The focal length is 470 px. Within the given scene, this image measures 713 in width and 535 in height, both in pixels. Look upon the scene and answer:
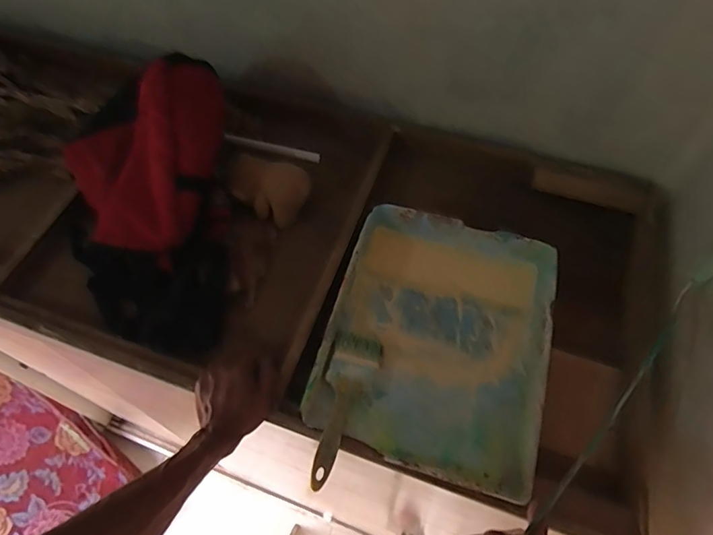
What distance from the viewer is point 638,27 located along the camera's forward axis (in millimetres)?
629

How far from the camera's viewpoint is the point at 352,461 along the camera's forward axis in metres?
2.20

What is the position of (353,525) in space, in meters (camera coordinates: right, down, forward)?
(-0.018, 1.178, 2.158)

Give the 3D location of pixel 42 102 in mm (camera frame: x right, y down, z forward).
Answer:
(-559, -292, 815)

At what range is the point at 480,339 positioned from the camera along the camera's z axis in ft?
2.17

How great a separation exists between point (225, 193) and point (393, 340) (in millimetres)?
326

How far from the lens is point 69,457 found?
226.1 centimetres

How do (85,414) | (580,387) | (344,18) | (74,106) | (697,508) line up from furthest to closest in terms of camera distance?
(85,414)
(74,106)
(344,18)
(580,387)
(697,508)

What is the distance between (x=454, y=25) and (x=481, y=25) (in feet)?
0.13

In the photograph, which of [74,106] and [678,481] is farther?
[74,106]

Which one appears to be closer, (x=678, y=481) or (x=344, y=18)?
(x=678, y=481)

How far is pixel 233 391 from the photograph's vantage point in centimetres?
55.3

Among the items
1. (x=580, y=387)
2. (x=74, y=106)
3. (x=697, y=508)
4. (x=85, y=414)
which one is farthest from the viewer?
(x=85, y=414)

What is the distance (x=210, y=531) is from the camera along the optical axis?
215.1 centimetres

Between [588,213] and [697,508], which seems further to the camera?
[588,213]

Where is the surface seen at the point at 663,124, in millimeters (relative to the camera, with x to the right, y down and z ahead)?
(437, -204, 696)

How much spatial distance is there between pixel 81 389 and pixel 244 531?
0.99 meters

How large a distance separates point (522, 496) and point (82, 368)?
1.81 m

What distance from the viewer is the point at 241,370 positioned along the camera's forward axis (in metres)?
0.58

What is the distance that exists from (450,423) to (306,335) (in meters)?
0.21

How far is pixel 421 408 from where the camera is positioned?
1.919ft

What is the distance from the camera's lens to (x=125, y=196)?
2.205 ft

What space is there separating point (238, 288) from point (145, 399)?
164.9 centimetres
